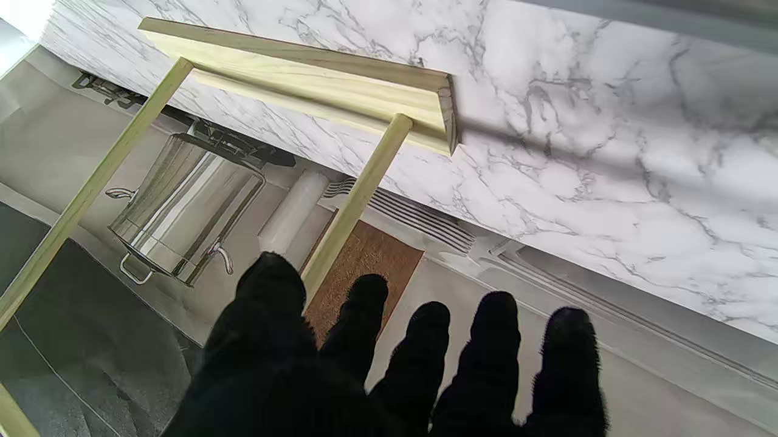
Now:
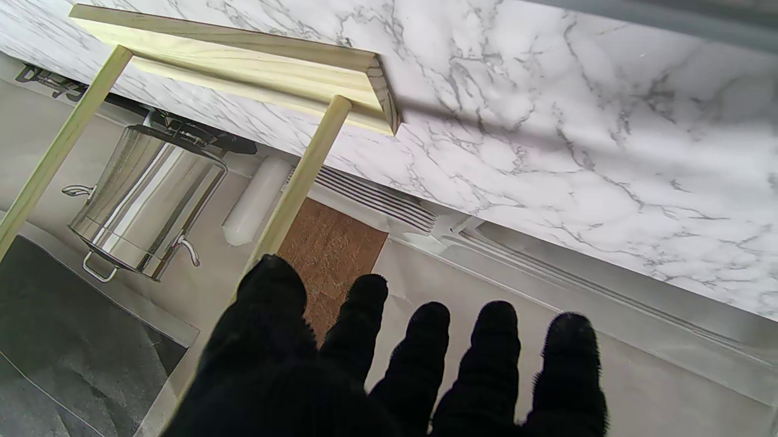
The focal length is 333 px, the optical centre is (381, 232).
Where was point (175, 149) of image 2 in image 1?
[216, 158]
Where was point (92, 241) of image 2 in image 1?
[131, 243]
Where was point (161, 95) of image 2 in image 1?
[209, 106]
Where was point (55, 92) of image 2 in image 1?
[107, 99]
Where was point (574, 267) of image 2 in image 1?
[620, 300]
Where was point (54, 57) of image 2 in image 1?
[111, 67]
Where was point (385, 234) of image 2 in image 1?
[420, 252]
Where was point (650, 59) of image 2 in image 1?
[766, 91]
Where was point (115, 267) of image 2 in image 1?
[151, 270]
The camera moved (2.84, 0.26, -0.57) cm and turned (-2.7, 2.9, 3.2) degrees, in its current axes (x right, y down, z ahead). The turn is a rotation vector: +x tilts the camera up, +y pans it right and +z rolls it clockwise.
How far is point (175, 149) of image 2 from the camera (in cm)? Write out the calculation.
Same point in image 1: (216, 158)
Lens distortion: small
Without the rotation = (216, 158) rotated by (2.7, -2.9, -3.2) degrees = (188, 149)
Shift in x = 188 - 175 = 13 px
Pixels from centre = 188 - 381 = -193 px
Depth = (focal length × move right - pixels from centre × move ahead) / shift = (333 × 2.84 - (-193) × (-0.57)) / 13 = (945.72 - 110.01) / 13 = 835.71 / 13 = 64.3 cm
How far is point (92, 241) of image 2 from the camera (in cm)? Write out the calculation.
Same point in image 1: (131, 243)
Lens distortion: small
Without the rotation = (131, 243) rotated by (2.7, -2.9, -3.2) degrees = (105, 242)
Shift in x = 105 - 92 = 13 px
Pixels from centre = 105 - 381 = -276 px
Depth = (focal length × move right - pixels from centre × move ahead) / shift = (333 × 2.84 - (-276) × (-0.57)) / 13 = (945.72 - 157.32) / 13 = 788.4 / 13 = 60.6 cm
